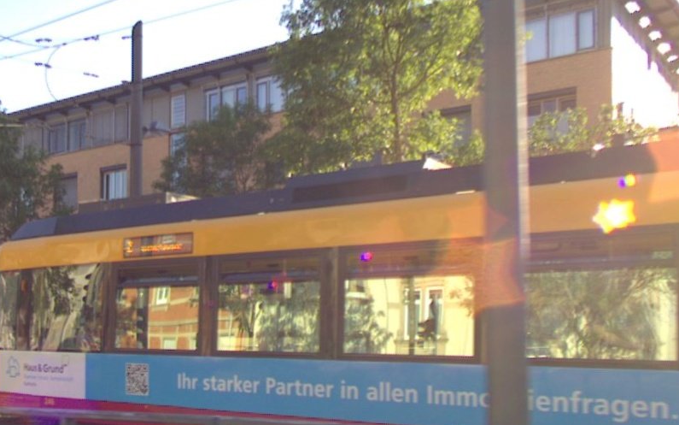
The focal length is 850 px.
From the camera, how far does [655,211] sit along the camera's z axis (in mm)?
8401

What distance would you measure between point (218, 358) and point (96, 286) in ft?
12.1

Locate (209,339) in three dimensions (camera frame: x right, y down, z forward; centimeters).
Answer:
(-168, 161, 1098)

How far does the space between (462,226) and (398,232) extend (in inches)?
27.0

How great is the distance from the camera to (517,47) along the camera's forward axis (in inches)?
102

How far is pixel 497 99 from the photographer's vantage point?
96.7 inches

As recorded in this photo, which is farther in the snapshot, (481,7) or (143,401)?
(143,401)

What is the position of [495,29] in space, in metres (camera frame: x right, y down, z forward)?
(0.40, -0.48, 2.53)

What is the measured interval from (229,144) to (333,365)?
816 inches

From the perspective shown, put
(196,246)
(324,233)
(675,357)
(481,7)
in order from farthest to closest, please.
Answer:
1. (196,246)
2. (324,233)
3. (675,357)
4. (481,7)

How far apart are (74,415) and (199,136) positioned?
19.8 meters

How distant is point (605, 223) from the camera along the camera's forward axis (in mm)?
8539

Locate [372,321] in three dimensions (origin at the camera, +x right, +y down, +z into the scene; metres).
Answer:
(0.35, 1.17, 9.55)

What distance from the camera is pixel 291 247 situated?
33.4 ft

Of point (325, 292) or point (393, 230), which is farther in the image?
point (325, 292)

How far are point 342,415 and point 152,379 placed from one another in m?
2.83

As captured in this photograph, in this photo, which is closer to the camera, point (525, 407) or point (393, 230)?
point (525, 407)

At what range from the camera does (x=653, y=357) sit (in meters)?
8.19

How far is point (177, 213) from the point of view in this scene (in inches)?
446

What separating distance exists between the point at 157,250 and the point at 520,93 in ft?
30.3

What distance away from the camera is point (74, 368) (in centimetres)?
1167

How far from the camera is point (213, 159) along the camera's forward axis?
33063mm

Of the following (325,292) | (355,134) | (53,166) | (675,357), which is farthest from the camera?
(53,166)
